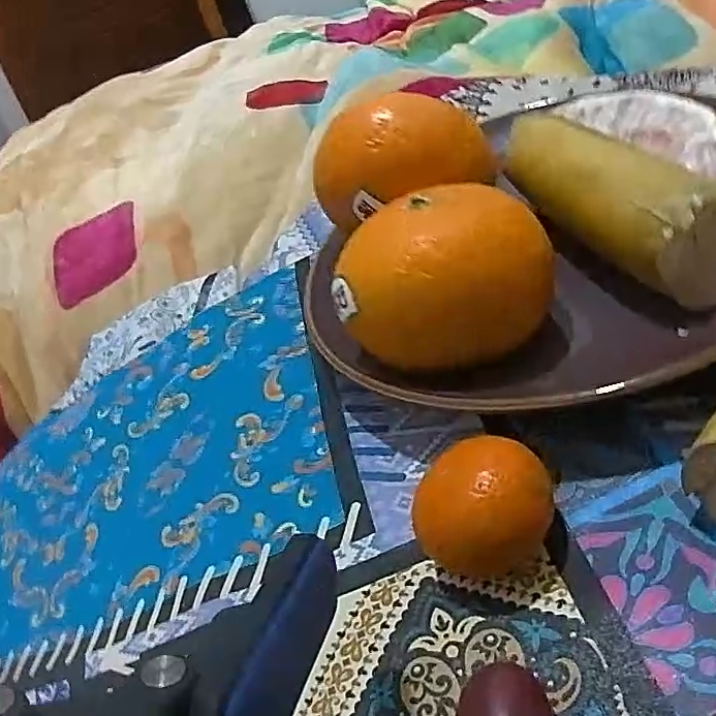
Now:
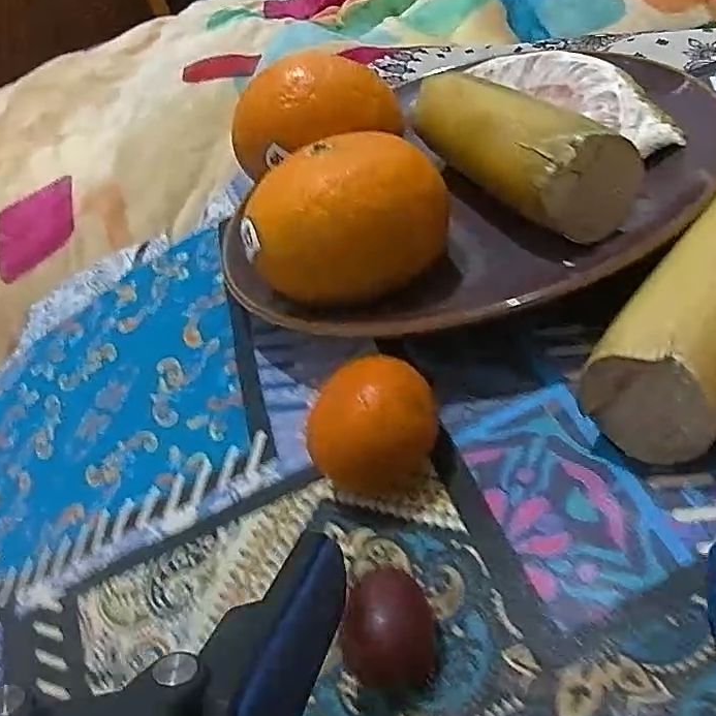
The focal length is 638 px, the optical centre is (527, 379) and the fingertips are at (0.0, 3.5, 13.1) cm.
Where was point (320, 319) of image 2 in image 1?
[418, 388]
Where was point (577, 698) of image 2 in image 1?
out of view
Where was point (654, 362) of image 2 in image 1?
out of view
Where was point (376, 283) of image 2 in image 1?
[477, 351]
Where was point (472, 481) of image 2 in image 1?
[588, 568]
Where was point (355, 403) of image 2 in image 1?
[472, 488]
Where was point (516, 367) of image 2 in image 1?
[629, 445]
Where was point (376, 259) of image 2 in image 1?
[479, 326]
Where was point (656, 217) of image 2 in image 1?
out of view
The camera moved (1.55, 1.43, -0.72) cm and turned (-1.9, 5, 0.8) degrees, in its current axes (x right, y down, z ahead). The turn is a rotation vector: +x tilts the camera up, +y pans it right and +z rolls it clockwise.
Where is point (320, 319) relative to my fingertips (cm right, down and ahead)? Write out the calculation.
Match in image 1: (418, 388)
Lens distortion: small
Without the rotation = (418, 388) rotated by (1.9, -5, -0.8) degrees = (360, 369)
Parallax in y = 369 − 319 = 50 px
Pixels from centre = 369 − 379 = -10 px
Depth = (focal length × move down − pixels from centre × move ahead) ÷ parallax = (638 × 1.43 − (-10) × (-0.72)) ÷ 50 = (912.34 − 7.2) ÷ 50 = 905.14 ÷ 50 = 18.1 cm
Right of the camera ≈ -6.1 cm
Down from the camera ≈ -1.8 cm
From the fingertips = (right, down, depth) − fingertips = (-6.1, -1.8, 18.1) − (0.0, 3.5, 13.1) = (-6.1, -5.3, 5.0) cm
Between the fingers? no
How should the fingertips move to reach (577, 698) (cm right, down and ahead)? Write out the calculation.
Match in image 1: out of view, so can't triangulate
Estimated depth ≈ 11.3 cm
Right of the camera ≈ 1.0 cm
Down from the camera ≈ 6.2 cm
From the fingertips = (right, down, depth) − fingertips = (1.0, 6.2, 11.3) − (0.0, 3.5, 13.1) = (1.0, 2.7, -1.8) cm
Between the fingers? no
